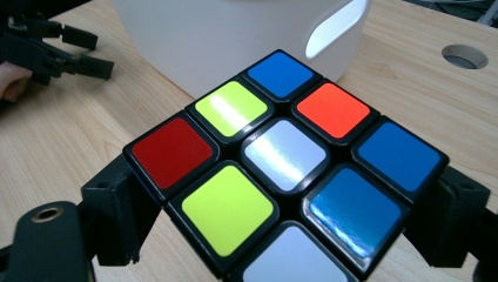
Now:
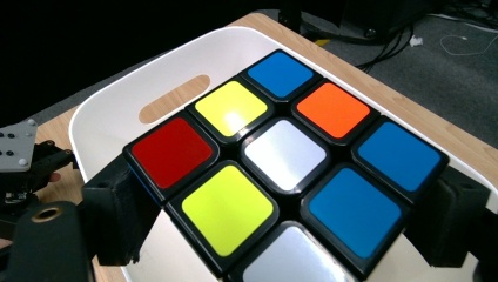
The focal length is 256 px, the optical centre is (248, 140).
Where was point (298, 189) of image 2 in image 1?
moved
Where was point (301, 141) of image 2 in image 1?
moved
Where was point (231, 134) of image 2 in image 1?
moved
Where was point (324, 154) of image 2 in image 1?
moved
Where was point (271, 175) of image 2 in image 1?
moved
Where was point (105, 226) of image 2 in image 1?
on the gripper
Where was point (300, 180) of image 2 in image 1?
moved
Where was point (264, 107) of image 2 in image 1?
moved
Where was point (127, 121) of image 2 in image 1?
out of view
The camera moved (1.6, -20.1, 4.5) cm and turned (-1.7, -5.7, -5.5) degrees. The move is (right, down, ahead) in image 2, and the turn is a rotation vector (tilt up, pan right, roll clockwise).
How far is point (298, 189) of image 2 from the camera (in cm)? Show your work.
Same point in image 1: it moved, so can't triangulate
Depth ≈ 6.4 cm
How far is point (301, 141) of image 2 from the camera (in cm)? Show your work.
Same point in image 1: it moved, so can't triangulate
Depth ≈ 7.1 cm
